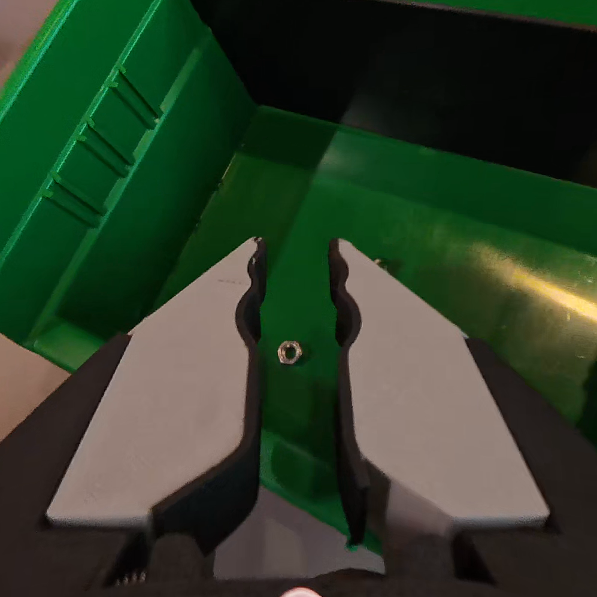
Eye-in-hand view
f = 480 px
the green bin at (123, 112)/the black divider at (503, 81) closer to camera	The black divider.
further back: the spot at pixel (166, 36) or the spot at pixel (8, 401)	The spot at pixel (8, 401).
greater camera distance (the spot at pixel (452, 153), the spot at pixel (375, 494))	The spot at pixel (452, 153).
the spot at pixel (399, 291)-to-small nut at (290, 352) depth gap	9.6 cm.
